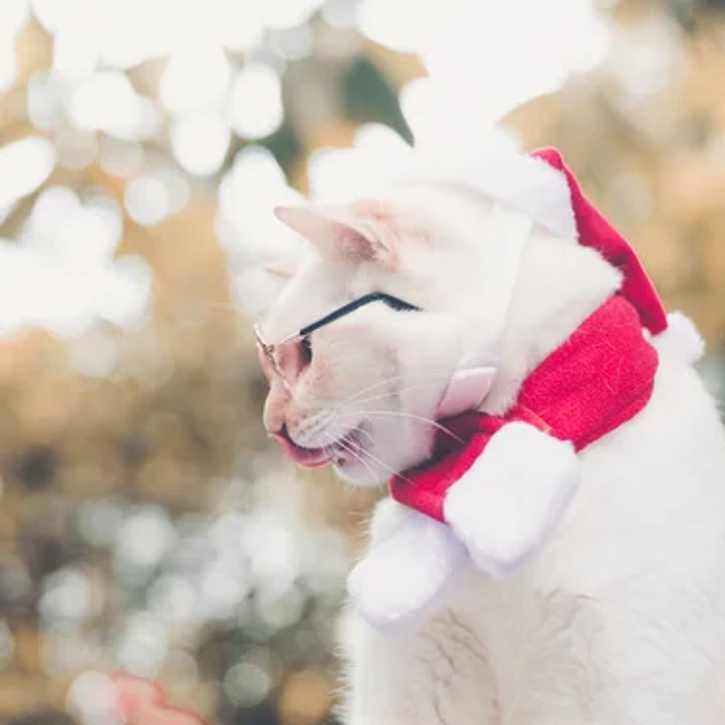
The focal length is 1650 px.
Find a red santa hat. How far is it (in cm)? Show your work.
Location: (575, 224)
Edge pixels: (449, 154), (702, 343)
Size in the image = √((702 - 449)² + (343 - 154)²) = 316 px
Actual size ≈ 10.5 cm
Distance = focal length · actual size / size in the image = 1650 · 10.5 / 316 = 54.8 cm
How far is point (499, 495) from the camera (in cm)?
48.3
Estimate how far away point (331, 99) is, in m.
0.656
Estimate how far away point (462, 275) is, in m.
0.521
